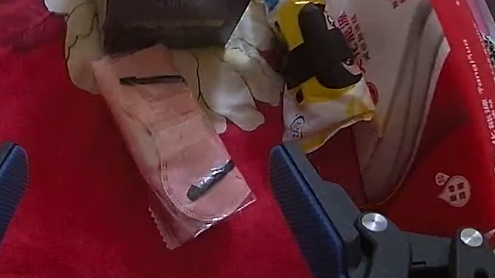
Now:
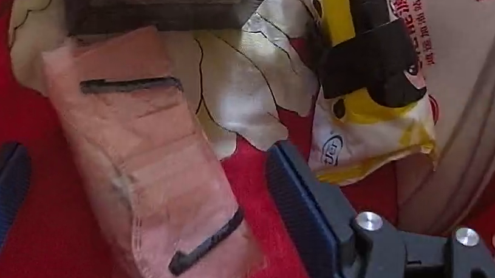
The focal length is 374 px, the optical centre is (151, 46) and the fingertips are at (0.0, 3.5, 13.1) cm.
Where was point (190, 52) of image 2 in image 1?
[189, 62]
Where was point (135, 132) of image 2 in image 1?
[158, 109]
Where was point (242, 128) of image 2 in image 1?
[230, 114]
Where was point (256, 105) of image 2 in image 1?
[239, 98]
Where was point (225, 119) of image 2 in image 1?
[218, 108]
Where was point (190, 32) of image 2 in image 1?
[189, 50]
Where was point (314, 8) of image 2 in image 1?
[275, 27]
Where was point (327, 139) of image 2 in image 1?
[293, 120]
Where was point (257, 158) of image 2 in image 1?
[243, 136]
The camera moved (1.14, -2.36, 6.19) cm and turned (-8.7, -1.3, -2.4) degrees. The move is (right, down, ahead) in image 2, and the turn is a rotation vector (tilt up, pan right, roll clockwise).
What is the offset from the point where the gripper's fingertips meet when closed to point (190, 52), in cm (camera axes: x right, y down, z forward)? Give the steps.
Match in image 1: (189, 62)
Lens distortion: small
Corrected for the turn = (189, 62) rotated by (8.7, 1.3, 2.4) degrees = (198, 7)
Disparity in y = 7 − 52 = -45 px
Pixels from centre = 7 − 46 = -39 px
Depth = (focal length × move down − pixels from centre × move ahead) ÷ disparity = (374 × (-2.36) − (-39) × 6.19) ÷ (-45) = (-882.64 − (-241.41)) ÷ (-45) = -641.23 ÷ (-45) = 14.2 cm
Right of the camera = (x − centre x) × depth ÷ focal length = (190 − 151) × 14.2 ÷ 374 = 1.5 cm
Down from the camera = (y − centre y) × depth ÷ focal length = (52 − 46) × 14.2 ÷ 374 = 0.2 cm
Offset = (right, down, depth) − fingertips = (1.5, 0.2, 14.2) − (0.0, 3.5, 13.1) = (1.5, -3.3, 1.1) cm
Between the fingers? no
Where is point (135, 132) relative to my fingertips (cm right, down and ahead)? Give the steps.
Match in image 1: (158, 109)
Lens distortion: small
Corrected for the turn = (158, 109) rotated by (8.7, 1.3, 2.4) degrees = (165, 52)
Disparity in y = 52 − 132 = -80 px
Pixels from centre = 52 − 46 = 6 px
Depth = (focal length × move down − pixels from centre × move ahead) ÷ disparity = (374 × (-2.36) − 6 × 6.19) ÷ (-80) = (-882.64 − 37.14) ÷ (-80) = -919.78 ÷ (-80) = 11.5 cm
Right of the camera = (x − centre x) × depth ÷ focal length = (135 − 151) × 11.5 ÷ 374 = -0.5 cm
Down from the camera = (y − centre y) × depth ÷ focal length = (132 − 46) × 11.5 ÷ 374 = 2.6 cm
Offset = (right, down, depth) − fingertips = (-0.5, 2.6, 11.5) − (0.0, 3.5, 13.1) = (-0.5, -0.9, -1.6) cm
Between the fingers? maybe
